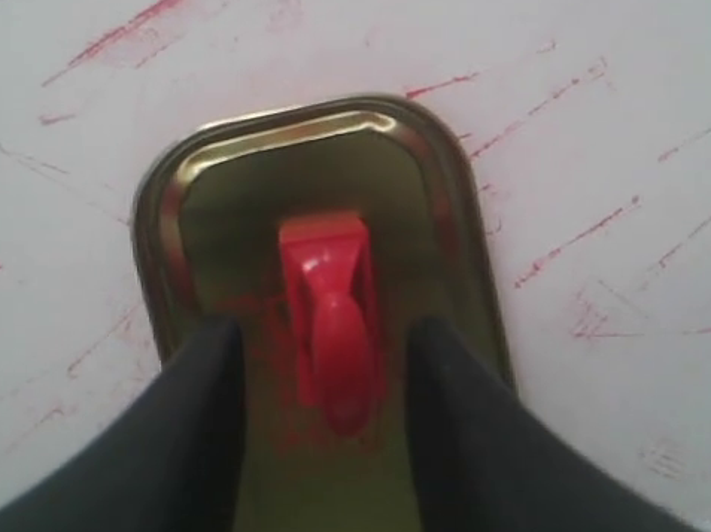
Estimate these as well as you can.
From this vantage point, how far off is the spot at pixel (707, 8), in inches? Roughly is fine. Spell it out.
seven inches

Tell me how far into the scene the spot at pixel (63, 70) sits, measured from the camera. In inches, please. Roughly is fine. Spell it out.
seven inches

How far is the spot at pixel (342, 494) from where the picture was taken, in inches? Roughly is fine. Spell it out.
eight inches

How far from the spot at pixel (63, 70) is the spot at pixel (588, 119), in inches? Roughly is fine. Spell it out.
five inches

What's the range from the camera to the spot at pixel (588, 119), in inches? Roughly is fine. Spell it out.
seven inches

